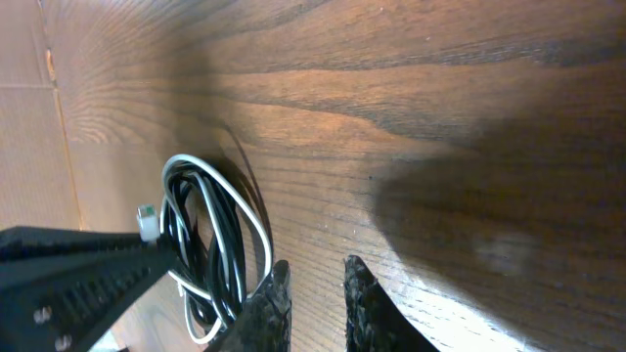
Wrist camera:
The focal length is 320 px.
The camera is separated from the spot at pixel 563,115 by 2.6 inches.
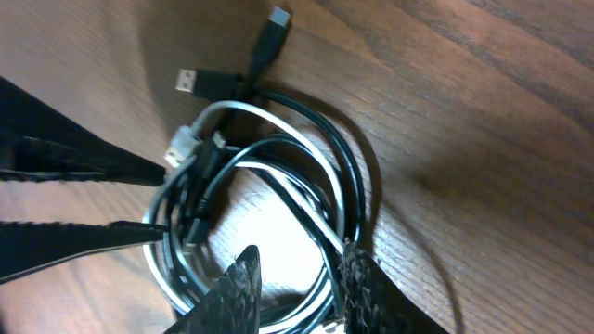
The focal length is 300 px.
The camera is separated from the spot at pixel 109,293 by 8.7 inches.
